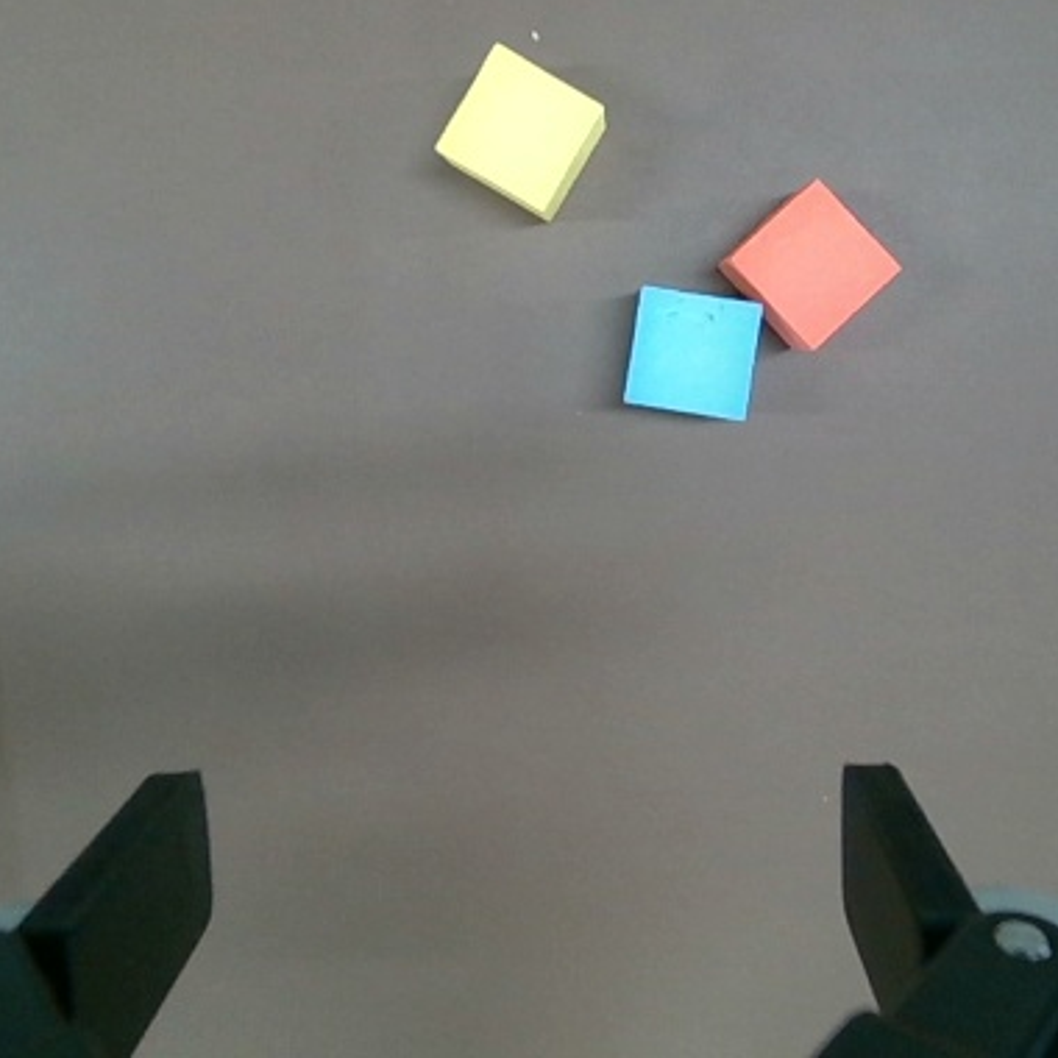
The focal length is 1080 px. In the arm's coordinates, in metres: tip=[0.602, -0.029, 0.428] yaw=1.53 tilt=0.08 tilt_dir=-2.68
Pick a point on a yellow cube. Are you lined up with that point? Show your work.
Yellow cube: at (524, 132)
Going straight down, the gripper lands at: (600, 466)
Offset right in the image ≈ -0.034 m
Offset up in the image ≈ 0.170 m
Image right, in the arm's axes = (cos(yaw), sin(yaw)) = (cos(1.53), sin(1.53)) = (0.041, 0.999)
Image up, in the arm's axes = (-sin(yaw), cos(yaw)) = (-0.999, 0.041)
Move = offset right * image right + offset up * image up = -0.034 * (0.041, 0.999) + 0.170 * (-0.999, 0.041) = (-0.171, -0.027) m
Target = tip + move = (0.602, -0.029) + (-0.171, -0.027) = (0.431, -0.056) m
Distance to move = sqrt((-0.171)^2 + (-0.027)^2) = 0.173 m
Lined up (within 0.02 m)? 0.173 >= 0.02, so no
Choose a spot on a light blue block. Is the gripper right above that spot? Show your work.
Light blue block: at (691, 363)
Going straight down, the gripper lands at: (600, 466)
Offset right in the image ≈ 0.047 m
Offset up in the image ≈ 0.057 m
Image right, in the arm's axes = (cos(yaw), sin(yaw)) = (cos(1.53), sin(1.53)) = (0.041, 0.999)
Image up, in the arm's axes = (-sin(yaw), cos(yaw)) = (-0.999, 0.041)
Move = offset right * image right + offset up * image up = 0.047 * (0.041, 0.999) + 0.057 * (-0.999, 0.041) = (-0.055, 0.049) m
Target = tip + move = (0.602, -0.029) + (-0.055, 0.049) = (0.547, 0.020) m
Distance to move = sqrt((-0.055)^2 + 0.049^2) = 0.074 m
Lined up (within 0.02 m)? 0.074 >= 0.02, so no
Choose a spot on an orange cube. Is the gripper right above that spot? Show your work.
Orange cube: at (817, 265)
Going straight down, the gripper lands at: (600, 466)
Offset right in the image ≈ 0.108 m
Offset up in the image ≈ 0.104 m
Image right, in the arm's axes = (cos(yaw), sin(yaw)) = (cos(1.53), sin(1.53)) = (0.041, 0.999)
Image up, in the arm's axes = (-sin(yaw), cos(yaw)) = (-0.999, 0.041)
Move = offset right * image right + offset up * image up = 0.108 * (0.041, 0.999) + 0.104 * (-0.999, 0.041) = (-0.099, 0.112) m
Target = tip + move = (0.602, -0.029) + (-0.099, 0.112) = (0.503, 0.083) m
Distance to move = sqrt((-0.099)^2 + 0.112^2) = 0.149 m
Lined up (within 0.02 m)? 0.149 >= 0.02, so no
